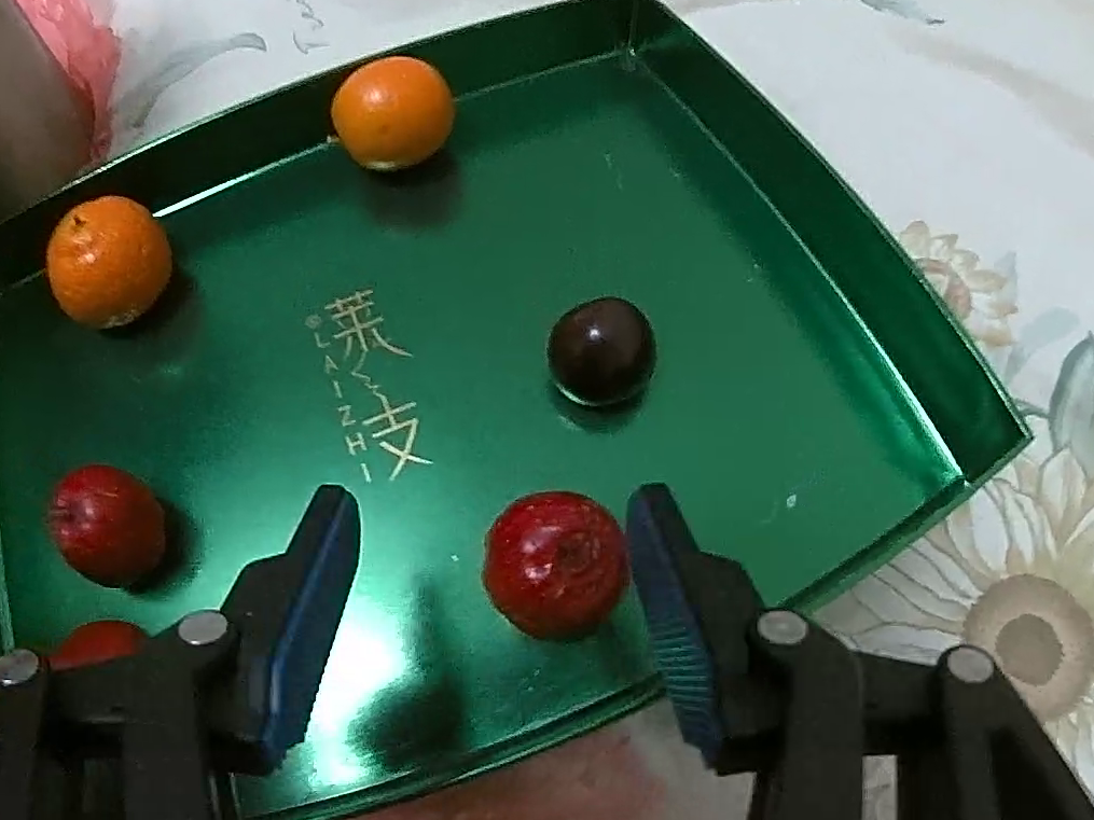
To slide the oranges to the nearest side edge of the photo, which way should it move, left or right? left
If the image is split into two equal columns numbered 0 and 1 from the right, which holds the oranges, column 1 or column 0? column 1
